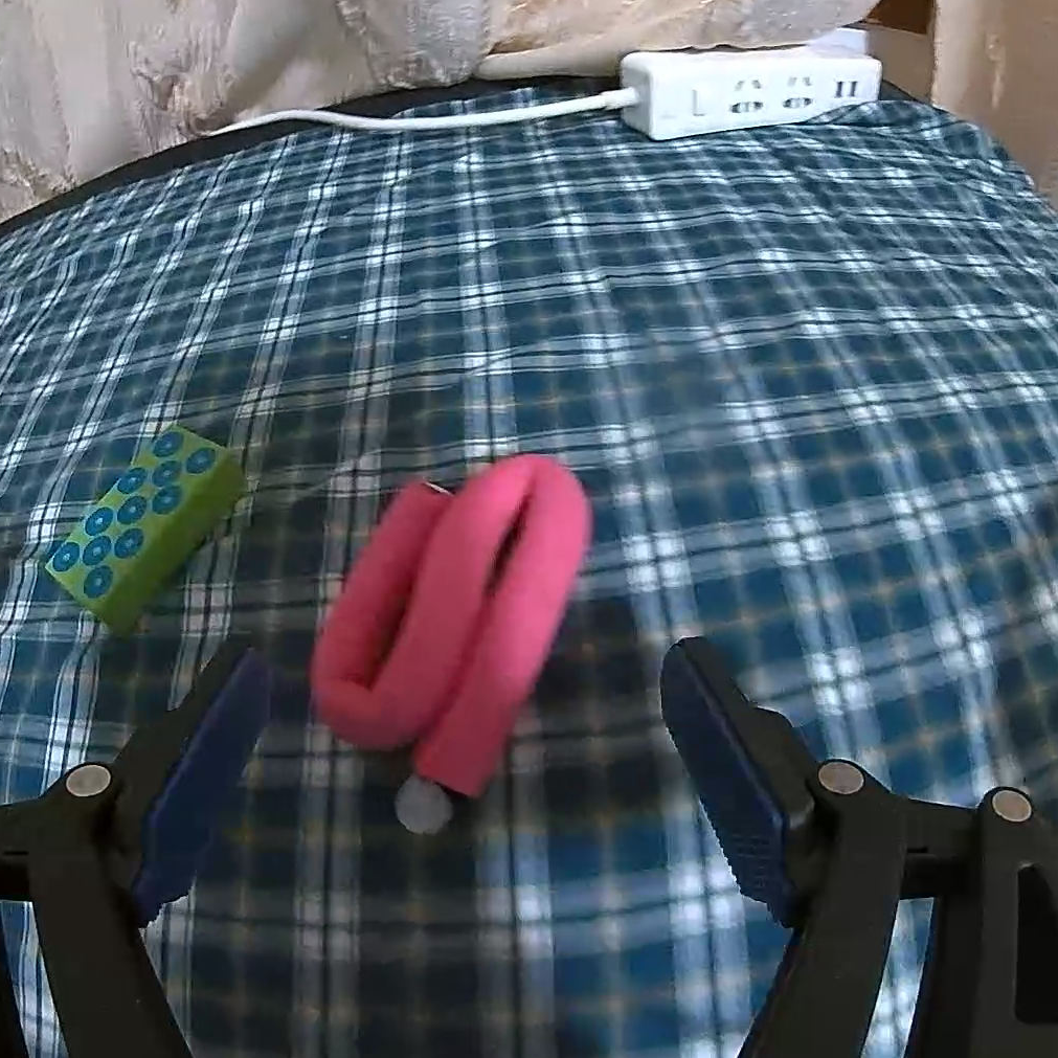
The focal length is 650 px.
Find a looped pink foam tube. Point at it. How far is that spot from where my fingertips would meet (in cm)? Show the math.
Where the fingertips would meet: at (475, 654), depth ≈ 12.9 cm
Looped pink foam tube: at (432, 648), depth ≈ 12.2 cm
Forward = object depth - fingertip depth = 12.2 - 12.9 = -0.7 cm
Right of the fingertips ≈ -0.8 cm
Down from the fingertips ≈ -0.3 cm
Distance = √(forward² + right² + down²) = √((-0.7)² + (-0.8)² + (-0.3)²) = 1.1 cm
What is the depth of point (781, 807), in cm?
6.5
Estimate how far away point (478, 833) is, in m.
0.117
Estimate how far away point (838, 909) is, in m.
0.048
